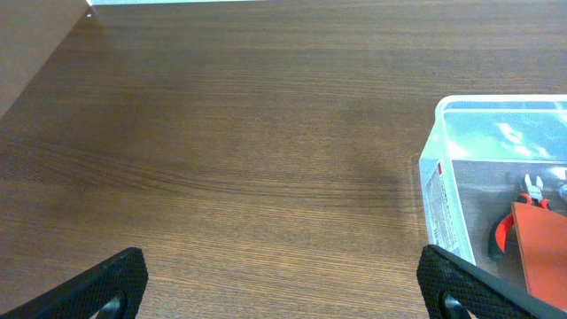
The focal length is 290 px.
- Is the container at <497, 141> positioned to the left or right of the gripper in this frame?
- Right.
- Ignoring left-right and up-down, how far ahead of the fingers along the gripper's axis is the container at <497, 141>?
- Approximately 22.0 centimeters.
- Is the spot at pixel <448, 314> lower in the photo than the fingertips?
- Yes.
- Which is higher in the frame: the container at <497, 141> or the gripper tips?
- The container at <497, 141>.
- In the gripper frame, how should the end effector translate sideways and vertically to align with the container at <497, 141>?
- Right 23.4 centimeters, then down 4.7 centimeters.
